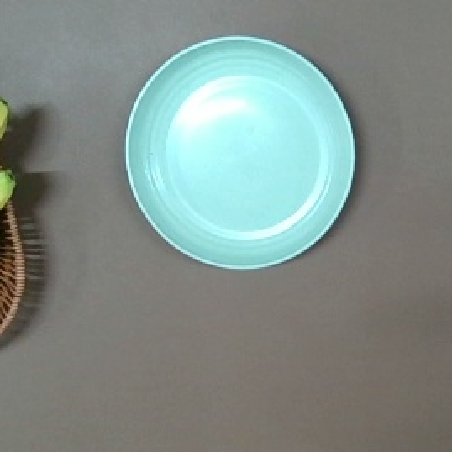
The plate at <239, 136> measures 0.197 m across.
